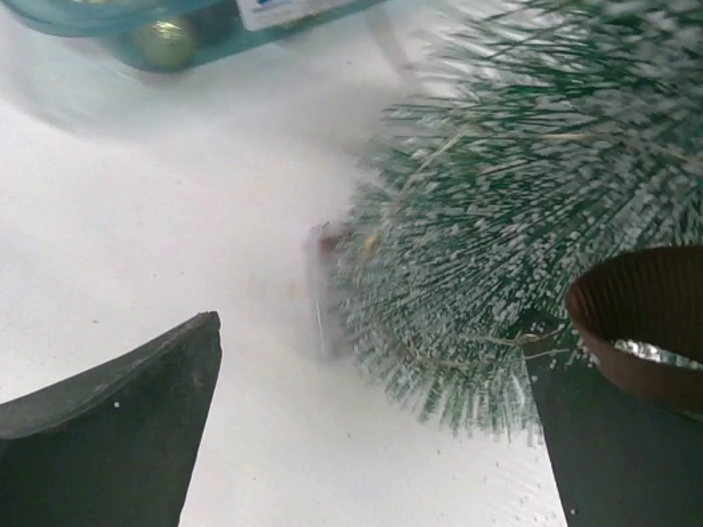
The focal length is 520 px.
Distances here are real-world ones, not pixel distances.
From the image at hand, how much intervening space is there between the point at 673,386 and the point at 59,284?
33.1 cm

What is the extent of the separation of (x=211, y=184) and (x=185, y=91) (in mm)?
74

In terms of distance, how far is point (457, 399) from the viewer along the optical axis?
0.282 m

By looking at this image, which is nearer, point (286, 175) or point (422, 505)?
point (422, 505)

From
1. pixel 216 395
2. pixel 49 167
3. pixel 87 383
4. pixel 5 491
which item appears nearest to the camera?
pixel 5 491

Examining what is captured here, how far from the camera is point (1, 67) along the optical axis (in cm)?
37.3

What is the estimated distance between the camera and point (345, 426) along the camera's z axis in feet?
0.928

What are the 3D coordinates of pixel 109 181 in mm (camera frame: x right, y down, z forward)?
(-155, -53, 340)

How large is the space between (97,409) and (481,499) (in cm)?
23.2

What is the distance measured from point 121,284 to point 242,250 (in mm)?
75

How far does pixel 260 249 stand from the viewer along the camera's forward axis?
31.8cm

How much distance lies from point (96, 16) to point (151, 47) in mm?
52

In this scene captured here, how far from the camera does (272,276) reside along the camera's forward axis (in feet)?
1.024

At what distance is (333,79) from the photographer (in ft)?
1.146

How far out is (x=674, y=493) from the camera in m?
0.073

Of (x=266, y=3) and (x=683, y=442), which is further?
(x=266, y=3)

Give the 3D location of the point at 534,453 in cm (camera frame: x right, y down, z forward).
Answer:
(9.7, 10.1, 27.0)

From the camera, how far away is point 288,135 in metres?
0.339

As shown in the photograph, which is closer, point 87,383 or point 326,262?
point 87,383

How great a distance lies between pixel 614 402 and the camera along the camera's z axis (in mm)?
92

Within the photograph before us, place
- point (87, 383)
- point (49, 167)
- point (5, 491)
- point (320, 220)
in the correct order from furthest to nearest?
point (49, 167)
point (320, 220)
point (87, 383)
point (5, 491)

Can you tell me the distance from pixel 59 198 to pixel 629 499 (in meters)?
0.354

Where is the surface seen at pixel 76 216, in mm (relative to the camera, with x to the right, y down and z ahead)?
(-173, -30, 335)
